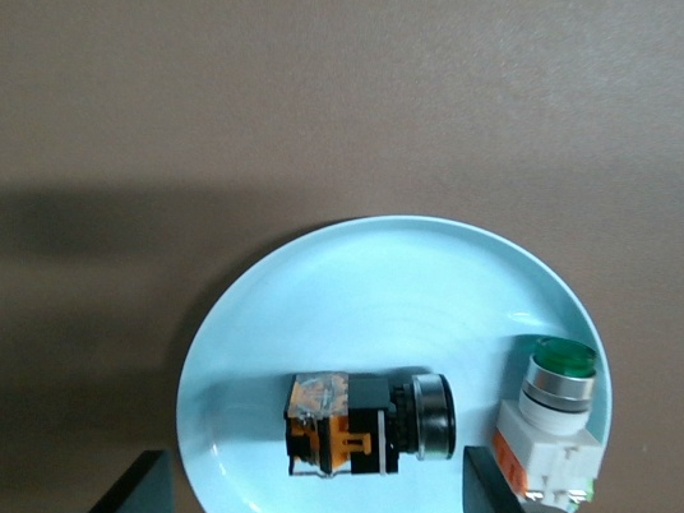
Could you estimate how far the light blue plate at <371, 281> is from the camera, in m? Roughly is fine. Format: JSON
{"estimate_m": 0.21}
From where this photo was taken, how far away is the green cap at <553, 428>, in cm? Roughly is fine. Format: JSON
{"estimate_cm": 19}
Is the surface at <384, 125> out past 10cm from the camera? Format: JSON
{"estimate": true}
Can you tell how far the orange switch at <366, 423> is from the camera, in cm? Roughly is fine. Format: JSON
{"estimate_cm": 19}
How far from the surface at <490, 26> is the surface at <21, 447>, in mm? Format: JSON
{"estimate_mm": 273}
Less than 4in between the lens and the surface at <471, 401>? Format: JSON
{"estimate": false}
